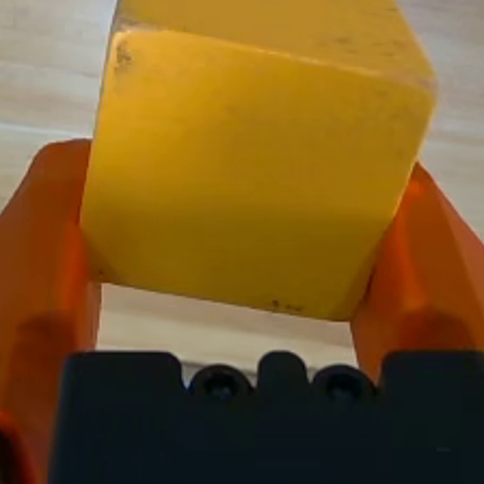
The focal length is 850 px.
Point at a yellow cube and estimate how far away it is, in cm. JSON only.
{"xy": [269, 89], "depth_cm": 10.9}
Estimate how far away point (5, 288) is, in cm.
10.7
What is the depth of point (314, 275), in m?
0.122
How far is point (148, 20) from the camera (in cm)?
10.7
